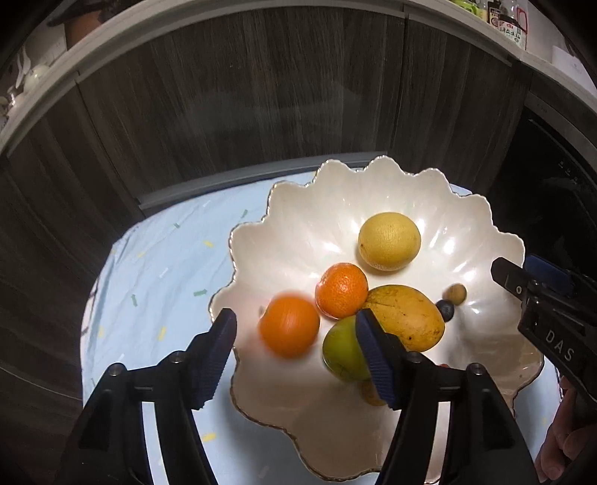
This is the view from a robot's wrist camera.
Q1. If columns are counted from the image's left edge, is the blurred orange at (x=288, y=325)'s column number minus the lemon at (x=389, y=241)'s positive or negative?
[1] positive
[2] negative
A1. 2

Q2. After rotating the image 360 degrees, does the tangerine at (x=341, y=290) appear to the left of the small brown fruit at (x=457, y=293)?
[1] no
[2] yes
A2. 2

Q3. When the small brown fruit at (x=457, y=293) is dragged toward the photo's centre, which side of it trails, left or right?
[1] left
[2] right
A3. 2

